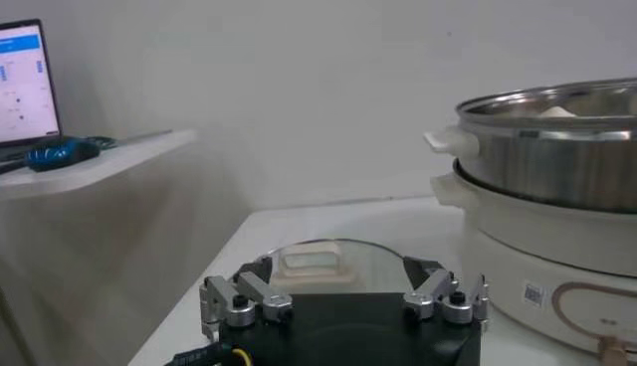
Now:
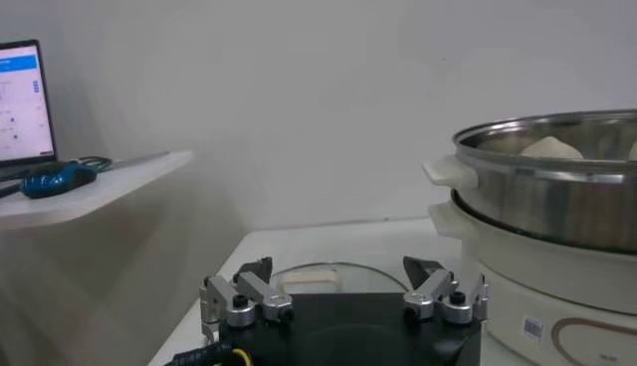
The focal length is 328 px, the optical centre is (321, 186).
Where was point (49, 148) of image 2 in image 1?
[54, 128]
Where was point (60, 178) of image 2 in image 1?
[63, 151]
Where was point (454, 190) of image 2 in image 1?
[456, 160]
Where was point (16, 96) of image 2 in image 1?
[20, 76]
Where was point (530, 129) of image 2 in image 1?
[536, 101]
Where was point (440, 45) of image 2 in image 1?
[445, 18]
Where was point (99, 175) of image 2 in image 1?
[102, 152]
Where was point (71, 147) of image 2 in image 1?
[76, 128]
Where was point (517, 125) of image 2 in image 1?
[522, 97]
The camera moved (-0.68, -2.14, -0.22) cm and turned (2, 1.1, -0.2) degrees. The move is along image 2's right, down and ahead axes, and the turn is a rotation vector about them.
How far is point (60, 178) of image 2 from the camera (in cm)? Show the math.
In image 1: (63, 151)
Lens distortion: small
With the camera's turn undone = (63, 151) rotated by (-2, -1.1, 0.2) degrees = (54, 161)
Disparity in y = 161 - 178 = -17 px
Pixels from centre = 161 - 186 = -25 px
Depth = (focal length × move down - pixels from centre × move ahead) / disparity = (328 × (-2.14) - (-25) × (-0.22)) / (-17) = (-701.92 - 5.5) / (-17) = -707.42 / (-17) = 41.6 cm
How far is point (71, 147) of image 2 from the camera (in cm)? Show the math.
In image 1: (76, 128)
Lens distortion: small
With the camera's turn undone = (76, 128) rotated by (-2, -1.1, 0.2) degrees = (68, 138)
Disparity in y = 138 - 147 = -9 px, too small to triangulate
Estimated depth ≈ 75.5 cm
